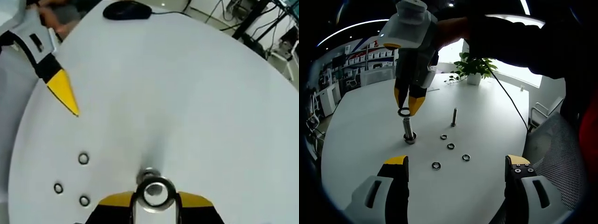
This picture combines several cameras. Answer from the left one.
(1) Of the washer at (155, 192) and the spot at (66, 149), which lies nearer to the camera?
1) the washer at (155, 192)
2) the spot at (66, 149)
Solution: 1
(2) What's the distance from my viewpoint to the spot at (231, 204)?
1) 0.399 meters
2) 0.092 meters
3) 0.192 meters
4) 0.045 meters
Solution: 3
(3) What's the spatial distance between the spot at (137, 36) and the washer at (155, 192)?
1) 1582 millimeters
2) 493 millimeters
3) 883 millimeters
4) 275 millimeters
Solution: 4
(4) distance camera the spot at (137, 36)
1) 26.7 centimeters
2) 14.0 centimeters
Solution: 1
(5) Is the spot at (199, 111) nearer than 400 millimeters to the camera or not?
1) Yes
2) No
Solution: 1
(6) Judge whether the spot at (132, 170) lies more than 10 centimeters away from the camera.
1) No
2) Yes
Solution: 2
